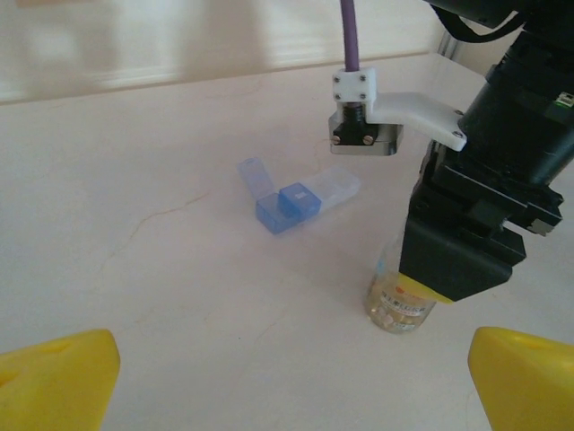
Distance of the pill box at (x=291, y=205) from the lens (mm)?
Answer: 346 mm
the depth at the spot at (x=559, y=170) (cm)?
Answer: 16.8 cm
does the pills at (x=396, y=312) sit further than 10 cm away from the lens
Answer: Yes
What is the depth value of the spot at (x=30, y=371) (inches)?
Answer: 2.7 in
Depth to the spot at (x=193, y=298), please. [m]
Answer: 0.285 m
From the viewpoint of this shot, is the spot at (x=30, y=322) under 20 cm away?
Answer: No
